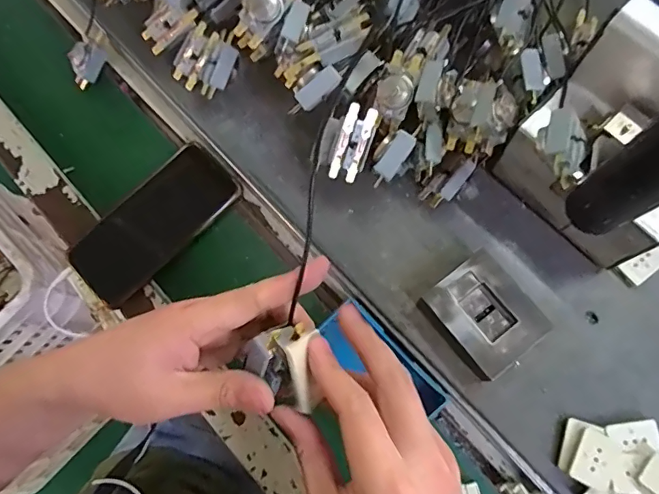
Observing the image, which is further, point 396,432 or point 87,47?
point 87,47

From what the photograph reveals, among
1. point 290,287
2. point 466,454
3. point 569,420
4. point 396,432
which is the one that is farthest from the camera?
point 466,454

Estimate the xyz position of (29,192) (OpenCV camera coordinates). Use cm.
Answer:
(-29.4, -5.3, 47.2)

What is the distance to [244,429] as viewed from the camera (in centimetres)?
40.6

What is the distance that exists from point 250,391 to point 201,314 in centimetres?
4.8

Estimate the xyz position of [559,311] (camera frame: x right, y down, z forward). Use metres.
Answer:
(0.187, 0.052, 0.392)

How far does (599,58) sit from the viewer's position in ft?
1.082

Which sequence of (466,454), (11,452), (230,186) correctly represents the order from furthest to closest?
(230,186)
(466,454)
(11,452)

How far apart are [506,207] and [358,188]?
0.129 m

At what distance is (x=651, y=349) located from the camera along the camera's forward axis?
0.376 meters

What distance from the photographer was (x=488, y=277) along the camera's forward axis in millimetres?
377

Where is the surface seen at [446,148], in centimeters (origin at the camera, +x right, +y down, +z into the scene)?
(9.4, -7.9, 38.7)

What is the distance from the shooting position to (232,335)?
0.947ft

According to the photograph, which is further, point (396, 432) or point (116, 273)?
point (116, 273)

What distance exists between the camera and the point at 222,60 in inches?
16.56

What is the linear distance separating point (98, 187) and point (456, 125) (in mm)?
340

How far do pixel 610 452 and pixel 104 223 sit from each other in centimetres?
45.1

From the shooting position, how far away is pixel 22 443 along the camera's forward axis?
0.302m

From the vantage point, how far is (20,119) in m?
0.488

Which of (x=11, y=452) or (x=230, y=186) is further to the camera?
(x=230, y=186)

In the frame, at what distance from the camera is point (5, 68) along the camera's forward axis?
19.84 inches

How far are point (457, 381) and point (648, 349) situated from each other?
15.0cm

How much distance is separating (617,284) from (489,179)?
0.440 ft
